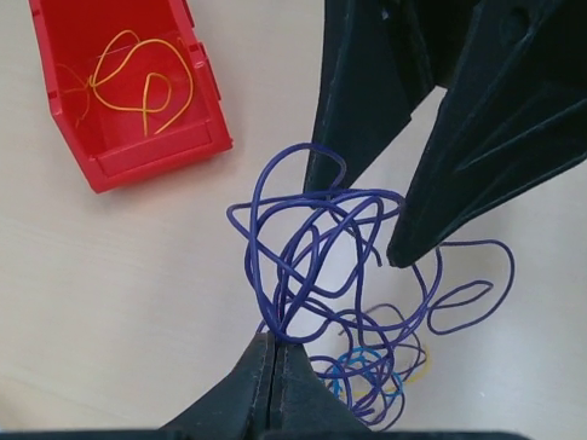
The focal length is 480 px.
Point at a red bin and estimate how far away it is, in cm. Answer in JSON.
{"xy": [128, 76], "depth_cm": 44.2}
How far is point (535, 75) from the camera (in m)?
0.143
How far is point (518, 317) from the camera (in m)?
0.351
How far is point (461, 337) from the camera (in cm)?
34.9
